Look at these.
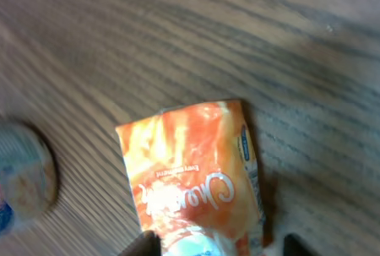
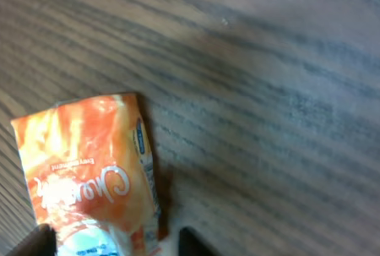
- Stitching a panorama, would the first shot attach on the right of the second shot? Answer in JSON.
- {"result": "no"}
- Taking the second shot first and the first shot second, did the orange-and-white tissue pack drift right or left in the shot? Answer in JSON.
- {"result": "right"}
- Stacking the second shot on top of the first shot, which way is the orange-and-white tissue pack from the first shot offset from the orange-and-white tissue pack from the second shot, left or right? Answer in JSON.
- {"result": "right"}
